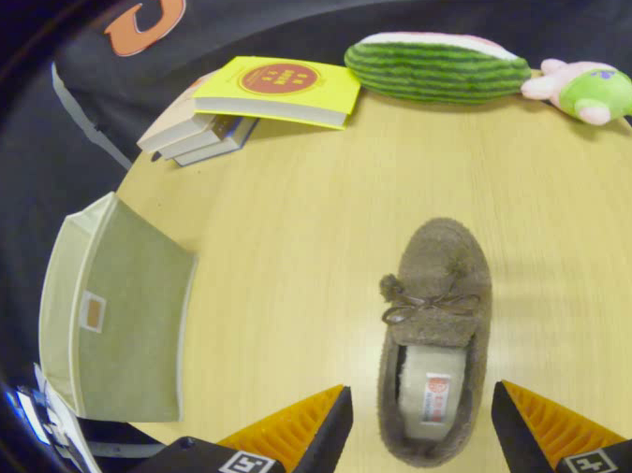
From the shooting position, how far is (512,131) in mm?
363

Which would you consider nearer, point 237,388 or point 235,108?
point 237,388

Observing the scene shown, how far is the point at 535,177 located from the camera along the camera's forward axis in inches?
12.24

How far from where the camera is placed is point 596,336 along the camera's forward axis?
18.9 cm

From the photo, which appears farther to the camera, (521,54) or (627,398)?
(521,54)

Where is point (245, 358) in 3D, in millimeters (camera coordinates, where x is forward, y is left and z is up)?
(319, 89, -150)

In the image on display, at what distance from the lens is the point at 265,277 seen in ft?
1.214

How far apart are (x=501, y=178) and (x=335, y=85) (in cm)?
33.9

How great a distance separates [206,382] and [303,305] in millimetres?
171

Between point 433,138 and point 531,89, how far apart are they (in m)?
0.180

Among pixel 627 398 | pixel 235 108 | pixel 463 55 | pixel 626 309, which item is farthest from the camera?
pixel 235 108

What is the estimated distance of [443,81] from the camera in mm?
355

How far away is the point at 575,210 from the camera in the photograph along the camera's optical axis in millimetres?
267

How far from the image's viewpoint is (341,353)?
284 mm

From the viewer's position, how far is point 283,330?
12.67 inches

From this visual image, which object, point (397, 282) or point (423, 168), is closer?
point (397, 282)

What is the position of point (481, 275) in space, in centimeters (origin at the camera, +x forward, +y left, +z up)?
(20.1, -12.1, -3.2)

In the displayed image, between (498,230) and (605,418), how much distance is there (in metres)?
0.268

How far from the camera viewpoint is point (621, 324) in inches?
7.12

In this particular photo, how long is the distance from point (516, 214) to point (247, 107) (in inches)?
16.80

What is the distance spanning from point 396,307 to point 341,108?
1.239ft

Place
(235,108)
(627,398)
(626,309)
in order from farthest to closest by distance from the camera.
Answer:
1. (235,108)
2. (626,309)
3. (627,398)

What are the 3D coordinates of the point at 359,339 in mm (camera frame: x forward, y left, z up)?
(286, -39, -116)
